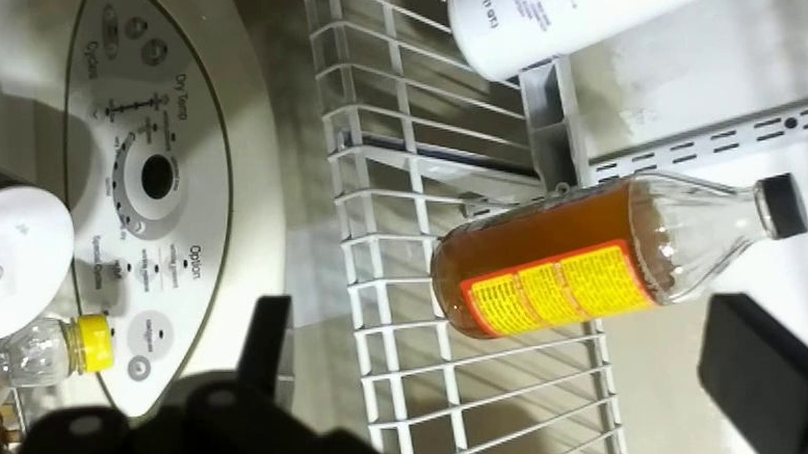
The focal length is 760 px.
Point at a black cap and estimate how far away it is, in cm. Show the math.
Pixel: (777, 187)
Edge pixels: (775, 176), (794, 235)
Span in the image = sqrt((794 - 775)^2 + (235 - 176)^2) = 62 px
Actual span: about 2.9 cm
Depth = focal length * actual span / span in the image = 760 * 2.9 / 62 = 35.5 cm
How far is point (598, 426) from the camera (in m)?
0.638
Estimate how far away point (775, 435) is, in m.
0.134
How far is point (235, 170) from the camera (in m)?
0.572
